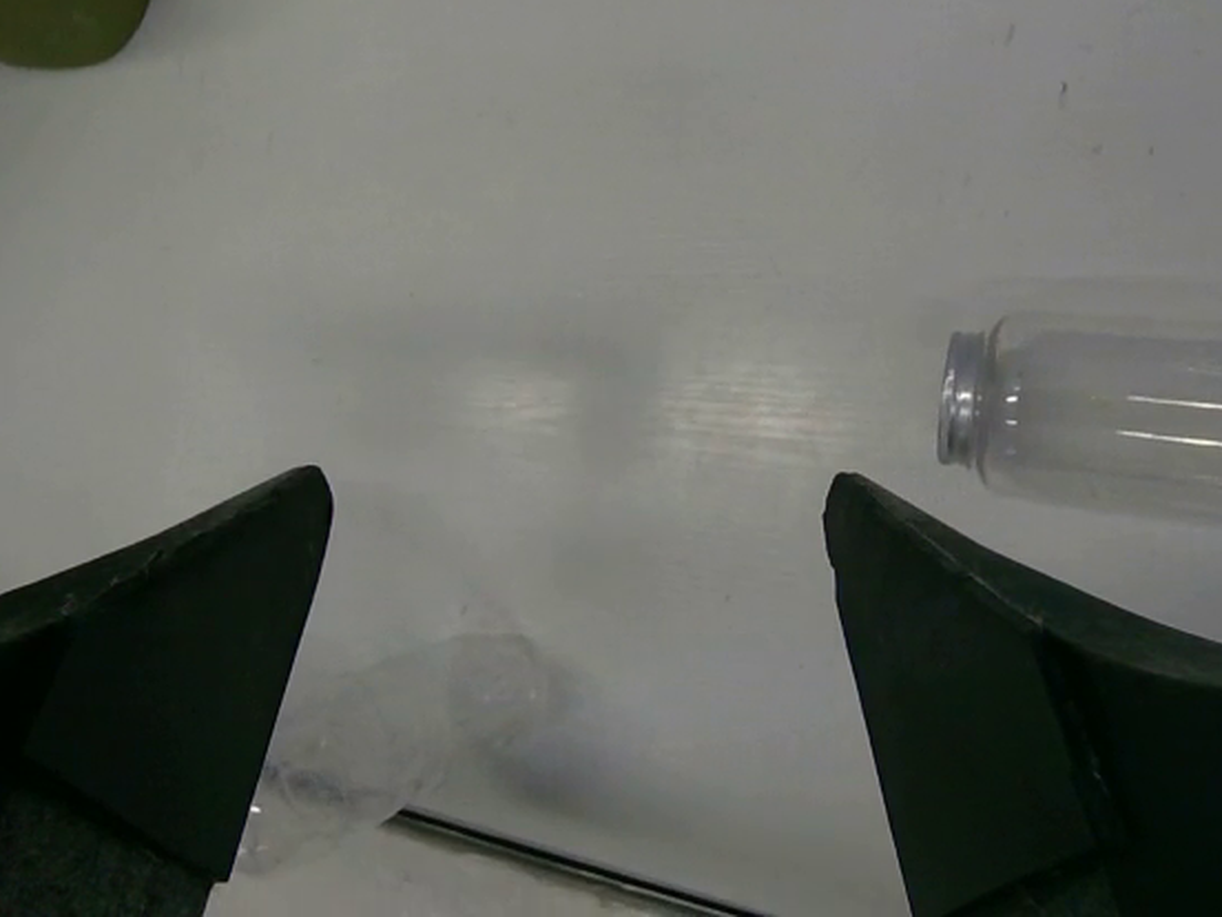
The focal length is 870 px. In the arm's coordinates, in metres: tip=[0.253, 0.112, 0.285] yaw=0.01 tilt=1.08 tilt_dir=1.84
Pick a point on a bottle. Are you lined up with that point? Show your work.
Bottle: at (1141, 417)
Where the gripper would land, going straight down: (856, 504)
Offset right in the image ≈ 0.112 m
Offset up in the image ≈ 0.034 m
Image right, in the arm's axes = (cos(yaw), sin(yaw)) = (cos(0.01), sin(0.01)) = (1.000, 0.010)
Image up, in the arm's axes = (-sin(yaw), cos(yaw)) = (-0.010, 1.000)
Move = offset right * image right + offset up * image up = 0.112 * (1.000, 0.010) + 0.034 * (-0.010, 1.000) = (0.112, 0.035) m
New position = tip + move = (0.253, 0.112) + (0.112, 0.035) = (0.365, 0.147) m
Length of the move = sqrt(0.112^2 + 0.035^2) = 0.117 m
Lined up (within 0.02 m)? 0.117 >= 0.02, so no
